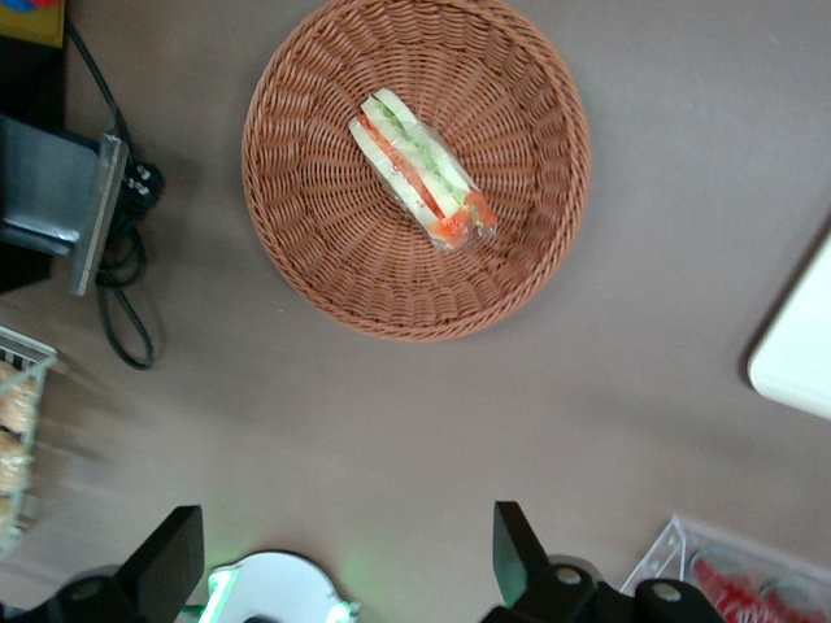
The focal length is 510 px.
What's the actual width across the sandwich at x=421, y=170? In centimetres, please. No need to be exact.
5 centimetres
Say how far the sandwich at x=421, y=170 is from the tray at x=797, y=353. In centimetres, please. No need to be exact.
41 centimetres
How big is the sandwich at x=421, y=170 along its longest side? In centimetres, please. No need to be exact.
15 centimetres
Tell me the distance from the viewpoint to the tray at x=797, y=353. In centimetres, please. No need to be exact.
49 centimetres
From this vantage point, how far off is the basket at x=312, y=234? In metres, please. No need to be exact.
0.47 metres
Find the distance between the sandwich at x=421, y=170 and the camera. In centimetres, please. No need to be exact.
40 centimetres
